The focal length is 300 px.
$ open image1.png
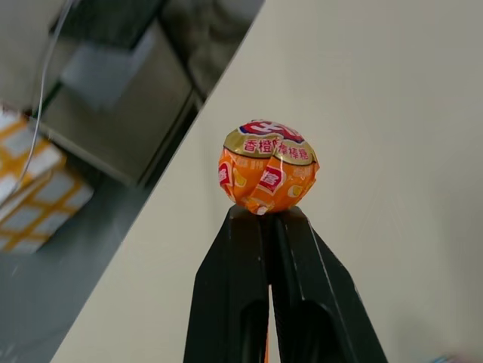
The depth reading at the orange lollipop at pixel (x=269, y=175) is 8 cm.
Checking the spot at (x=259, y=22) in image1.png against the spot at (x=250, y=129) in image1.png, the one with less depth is the spot at (x=250, y=129) in image1.png.
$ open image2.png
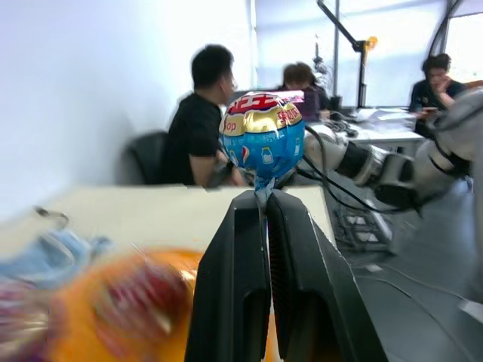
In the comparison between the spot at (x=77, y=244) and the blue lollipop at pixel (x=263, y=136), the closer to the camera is the blue lollipop at pixel (x=263, y=136).
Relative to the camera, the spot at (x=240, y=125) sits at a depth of 10 cm.
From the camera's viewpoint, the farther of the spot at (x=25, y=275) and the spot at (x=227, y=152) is the spot at (x=25, y=275).
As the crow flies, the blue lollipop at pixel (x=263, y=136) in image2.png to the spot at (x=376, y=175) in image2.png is 42 cm.
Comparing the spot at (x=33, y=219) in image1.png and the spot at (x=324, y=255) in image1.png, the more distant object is the spot at (x=33, y=219) in image1.png.
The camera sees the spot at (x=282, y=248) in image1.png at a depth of 7 cm.
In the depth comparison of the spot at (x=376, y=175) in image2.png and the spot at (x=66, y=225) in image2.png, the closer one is the spot at (x=376, y=175) in image2.png.
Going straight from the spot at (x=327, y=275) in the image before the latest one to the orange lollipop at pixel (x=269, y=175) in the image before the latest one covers 3 cm.
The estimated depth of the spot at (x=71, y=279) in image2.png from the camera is 49 cm.
